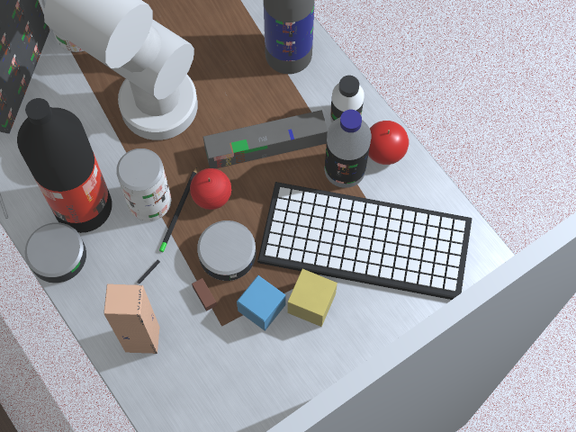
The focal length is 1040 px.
Between the block located at (204, 294) and the box located at (265, 139), how far is it in centimetres? Round it. Answer: 25
In this photo, does the cube located at (261, 302) lie less than 100 cm from the point the shot was taken from? (Y/N) Answer: N
Find the distance between the cube located at (261, 302) and the point at (484, 397). [centimetres] Round it. Answer: 75
What is the depth value of the block located at (204, 294) in centimetres? Round it. Answer: 150
